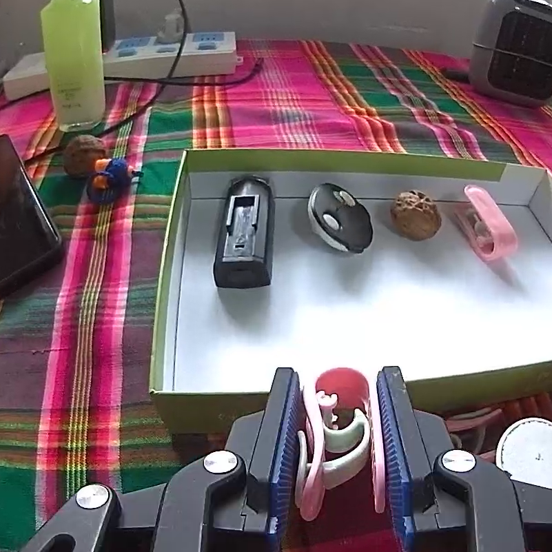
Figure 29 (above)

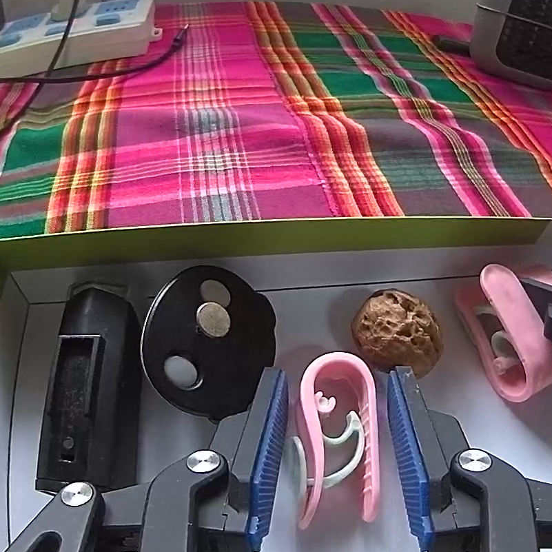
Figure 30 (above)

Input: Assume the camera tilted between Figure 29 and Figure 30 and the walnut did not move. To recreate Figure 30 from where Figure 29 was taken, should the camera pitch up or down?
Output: up
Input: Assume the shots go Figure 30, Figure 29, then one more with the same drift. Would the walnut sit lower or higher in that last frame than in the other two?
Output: higher
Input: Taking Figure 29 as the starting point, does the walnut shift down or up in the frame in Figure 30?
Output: down
